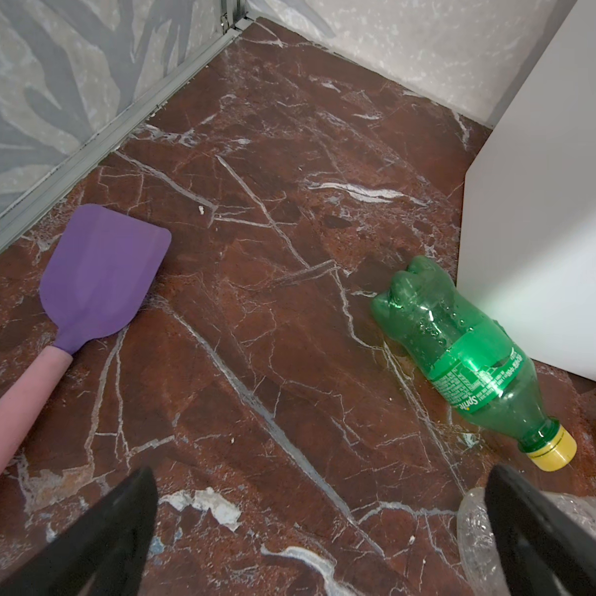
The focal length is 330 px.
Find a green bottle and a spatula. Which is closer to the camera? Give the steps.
Green bottle: pixel (468, 356), depth ≈ 22.0 cm
Spatula: pixel (110, 251), depth ≈ 24.2 cm
Comparison: 22.0 < 24.2
Closer to the camera: green bottle
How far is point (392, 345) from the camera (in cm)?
27.5
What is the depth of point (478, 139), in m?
0.41
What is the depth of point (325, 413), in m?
0.24
